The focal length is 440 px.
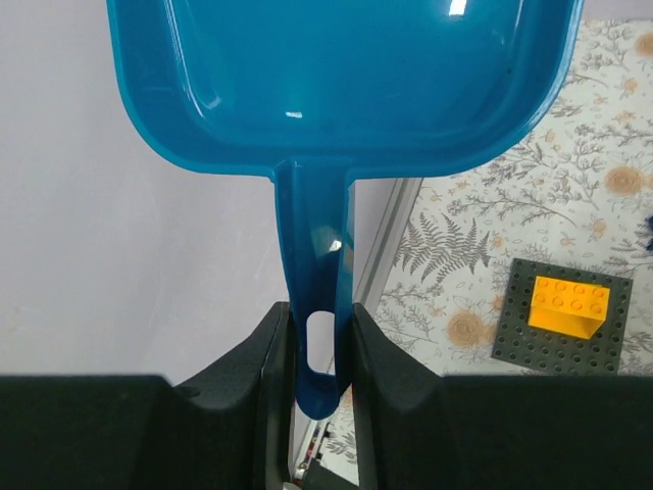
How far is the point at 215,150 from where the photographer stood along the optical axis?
124 mm

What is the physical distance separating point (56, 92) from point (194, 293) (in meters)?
0.18

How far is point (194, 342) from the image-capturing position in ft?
1.27

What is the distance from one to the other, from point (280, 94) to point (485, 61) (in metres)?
0.06

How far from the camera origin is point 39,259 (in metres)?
0.25

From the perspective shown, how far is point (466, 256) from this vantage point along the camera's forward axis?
0.58 metres

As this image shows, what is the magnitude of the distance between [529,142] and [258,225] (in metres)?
0.40

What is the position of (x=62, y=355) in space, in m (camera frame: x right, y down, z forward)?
(-0.169, 0.071, 0.279)

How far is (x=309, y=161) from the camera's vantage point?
0.12m

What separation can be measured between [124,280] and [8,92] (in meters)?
0.14

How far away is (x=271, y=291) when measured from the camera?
47.1cm

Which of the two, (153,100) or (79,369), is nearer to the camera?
(153,100)

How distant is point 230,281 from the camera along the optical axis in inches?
16.10

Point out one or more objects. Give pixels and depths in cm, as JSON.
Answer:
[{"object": "glossy blue plastic dustpan", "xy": [342, 82], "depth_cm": 12.4}]

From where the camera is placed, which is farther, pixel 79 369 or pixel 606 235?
pixel 606 235

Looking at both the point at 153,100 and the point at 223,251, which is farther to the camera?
the point at 223,251

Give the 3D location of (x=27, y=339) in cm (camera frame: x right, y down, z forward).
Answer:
(-17.7, 5.6, 25.7)

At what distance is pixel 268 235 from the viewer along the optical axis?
44.2cm
